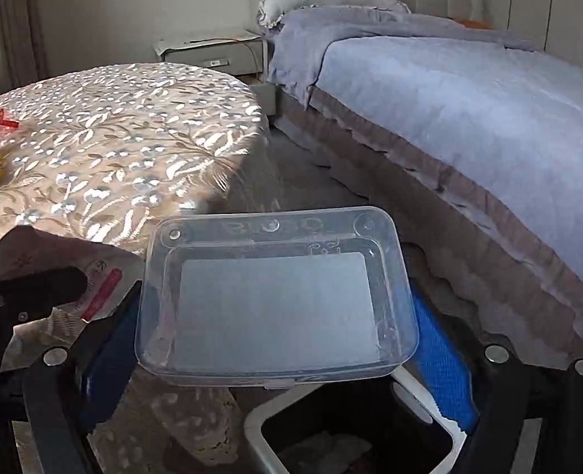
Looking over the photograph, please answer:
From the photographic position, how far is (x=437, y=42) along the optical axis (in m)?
1.056

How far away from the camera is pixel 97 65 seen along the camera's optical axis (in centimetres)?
133.5

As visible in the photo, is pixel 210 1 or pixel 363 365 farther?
pixel 210 1

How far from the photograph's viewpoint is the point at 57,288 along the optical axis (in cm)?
12.0

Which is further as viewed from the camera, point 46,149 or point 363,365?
point 46,149

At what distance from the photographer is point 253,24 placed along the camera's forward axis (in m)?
1.506

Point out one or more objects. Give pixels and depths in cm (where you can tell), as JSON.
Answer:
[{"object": "bin", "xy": [262, 432], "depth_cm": 35.4}, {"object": "nightstand", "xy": [216, 48], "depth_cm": 125.9}, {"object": "clear plastic box", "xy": [277, 294]}, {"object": "blue-grey cover", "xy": [500, 142], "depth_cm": 56.9}, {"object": "shiny floral cloth", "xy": [118, 142], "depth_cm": 32.5}]

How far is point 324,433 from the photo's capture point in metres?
0.546

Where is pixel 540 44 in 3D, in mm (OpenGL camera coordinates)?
(2233, 1593, -2089)

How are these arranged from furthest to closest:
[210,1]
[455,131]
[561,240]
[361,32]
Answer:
[210,1]
[361,32]
[455,131]
[561,240]

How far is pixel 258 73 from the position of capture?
1414 millimetres

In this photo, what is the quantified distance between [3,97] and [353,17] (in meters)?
1.317

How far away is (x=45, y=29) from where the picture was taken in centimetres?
108.2

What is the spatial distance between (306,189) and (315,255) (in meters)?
1.086

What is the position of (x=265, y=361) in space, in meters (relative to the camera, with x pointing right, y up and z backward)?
(-0.008, -0.040, -0.106)

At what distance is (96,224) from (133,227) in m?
0.034

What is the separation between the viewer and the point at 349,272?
4.92 inches
